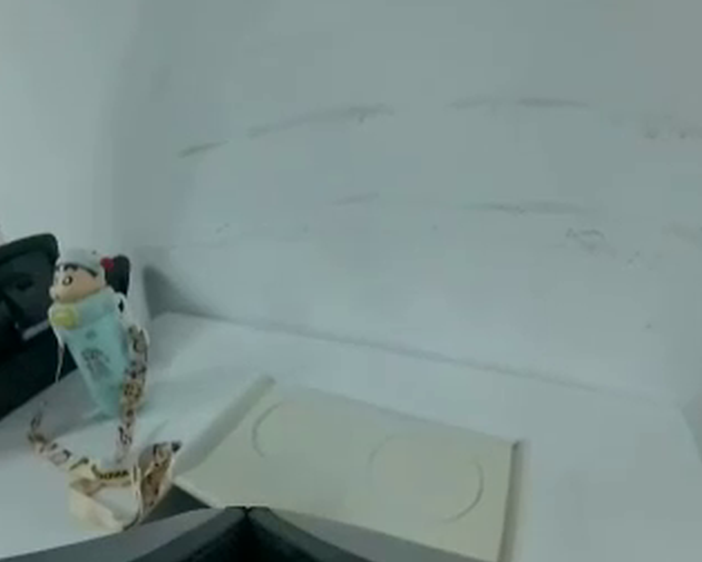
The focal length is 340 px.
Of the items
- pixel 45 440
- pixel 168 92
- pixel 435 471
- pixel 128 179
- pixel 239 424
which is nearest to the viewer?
pixel 435 471

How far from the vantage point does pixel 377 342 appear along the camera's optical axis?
502 mm

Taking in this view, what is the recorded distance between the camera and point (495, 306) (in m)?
0.424

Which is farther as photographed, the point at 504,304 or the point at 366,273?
the point at 366,273

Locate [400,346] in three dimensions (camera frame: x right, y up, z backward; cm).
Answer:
(7.2, -9.3, -49.1)

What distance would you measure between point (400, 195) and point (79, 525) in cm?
50.9

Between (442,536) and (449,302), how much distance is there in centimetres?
30.2

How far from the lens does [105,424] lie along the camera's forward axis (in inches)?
12.94

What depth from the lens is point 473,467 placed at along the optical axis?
0.740 ft

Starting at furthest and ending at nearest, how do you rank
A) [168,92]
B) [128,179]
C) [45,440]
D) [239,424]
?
[128,179] > [168,92] > [45,440] > [239,424]

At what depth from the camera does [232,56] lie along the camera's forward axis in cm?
41.9

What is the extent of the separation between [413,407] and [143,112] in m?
0.631

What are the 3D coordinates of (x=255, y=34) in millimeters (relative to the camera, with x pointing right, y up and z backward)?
(-104, 332, -399)

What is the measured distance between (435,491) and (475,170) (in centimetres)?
32.2

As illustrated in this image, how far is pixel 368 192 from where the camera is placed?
43.3cm

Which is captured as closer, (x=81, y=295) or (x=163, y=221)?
(x=81, y=295)

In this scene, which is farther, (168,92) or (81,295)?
(168,92)

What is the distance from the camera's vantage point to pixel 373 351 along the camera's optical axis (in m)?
0.500

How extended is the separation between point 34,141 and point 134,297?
1.814 feet

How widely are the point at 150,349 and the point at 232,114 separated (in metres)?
0.415

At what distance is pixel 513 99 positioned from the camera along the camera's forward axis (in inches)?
13.51

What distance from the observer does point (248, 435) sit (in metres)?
0.247

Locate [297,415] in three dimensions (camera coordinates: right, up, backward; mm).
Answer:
(-42, -116, -272)
